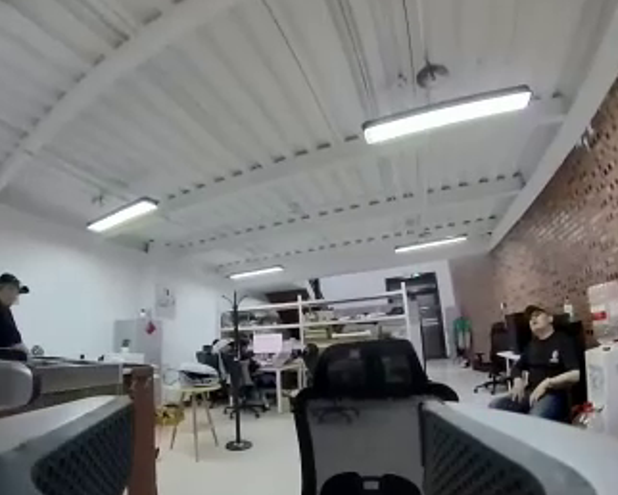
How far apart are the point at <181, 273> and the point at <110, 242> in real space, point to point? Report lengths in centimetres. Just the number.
157
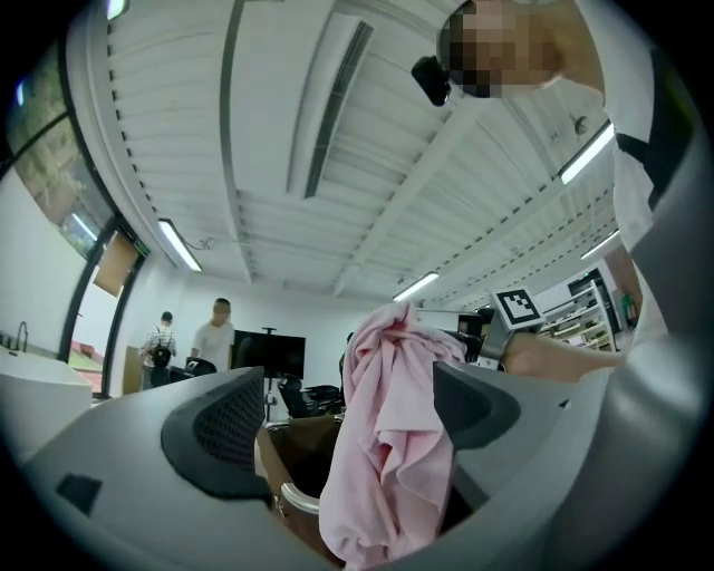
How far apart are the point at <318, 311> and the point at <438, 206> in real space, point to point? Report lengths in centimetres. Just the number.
300
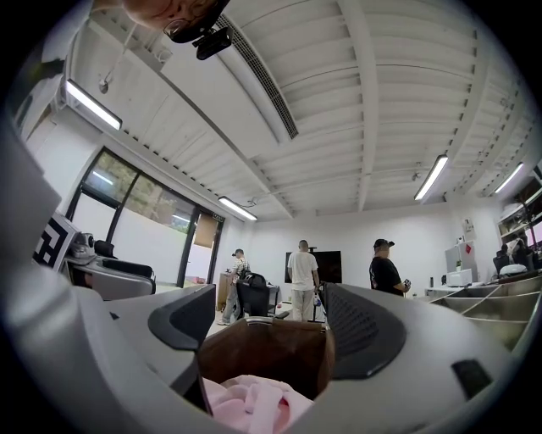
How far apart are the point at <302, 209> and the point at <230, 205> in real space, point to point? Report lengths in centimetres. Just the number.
203
